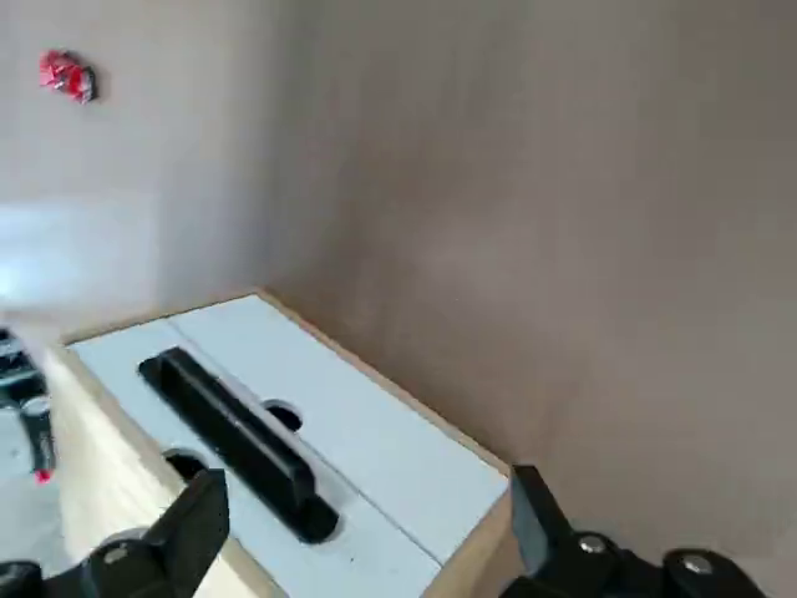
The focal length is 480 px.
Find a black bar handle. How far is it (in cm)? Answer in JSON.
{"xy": [258, 455], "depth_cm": 31.2}
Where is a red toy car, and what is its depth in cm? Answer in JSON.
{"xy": [62, 71], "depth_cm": 71.6}
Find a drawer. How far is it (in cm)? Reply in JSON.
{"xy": [411, 486], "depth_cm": 33.5}
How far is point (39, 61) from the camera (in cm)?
79.5
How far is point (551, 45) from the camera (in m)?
0.297
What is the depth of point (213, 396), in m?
0.340
